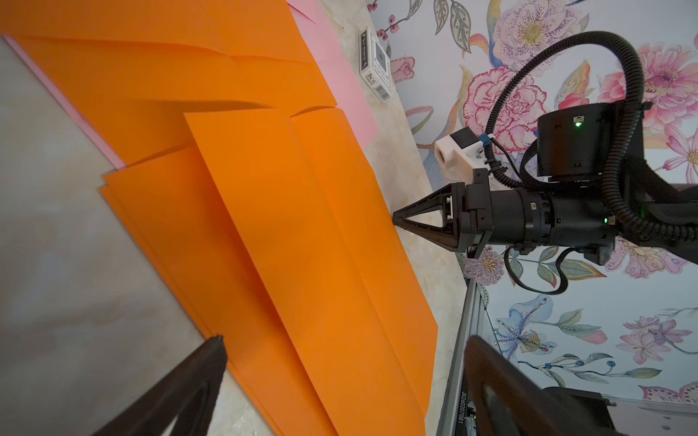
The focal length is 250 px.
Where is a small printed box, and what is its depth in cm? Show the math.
Pixel: (374, 67)
Edges: (370, 29), (378, 98)
Size in pixels = sqrt((378 - 370)^2 + (98 - 29)^2) = 69 px
Real size: about 10.2 cm
Distance from the camera = focal length * real size / size in pixels = 250 * 10.2 / 69 = 37.0 cm
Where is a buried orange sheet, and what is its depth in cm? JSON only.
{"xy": [267, 185], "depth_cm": 16.1}
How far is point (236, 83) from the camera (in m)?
0.170
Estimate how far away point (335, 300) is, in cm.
18.8
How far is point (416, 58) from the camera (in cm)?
52.2
